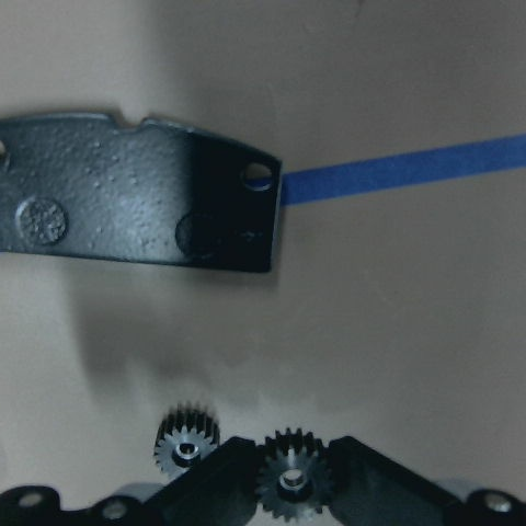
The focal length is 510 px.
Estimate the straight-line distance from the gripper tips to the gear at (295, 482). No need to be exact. 0.03 m
